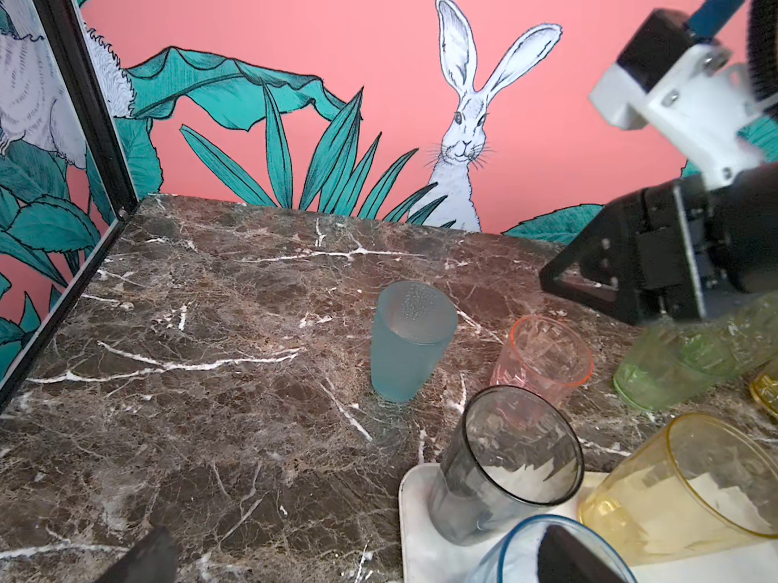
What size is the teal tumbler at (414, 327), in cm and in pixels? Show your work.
Real span ≈ 12.5 cm
Edges: (397, 402), (424, 284)
Span in the image = sqrt((424 - 397)^2 + (402 - 284)^2) = 121 px
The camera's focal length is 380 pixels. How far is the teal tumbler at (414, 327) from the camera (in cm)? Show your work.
Depth = focal length * real span / span in the image = 380 * 12.5 / 121 = 39.3 cm
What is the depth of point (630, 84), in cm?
20.3
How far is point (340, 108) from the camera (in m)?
0.550
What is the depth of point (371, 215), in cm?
66.5
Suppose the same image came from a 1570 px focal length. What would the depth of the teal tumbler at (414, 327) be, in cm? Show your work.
Depth = focal length * real span / span in the image = 1570 * 12.5 / 121 = 162.2 cm
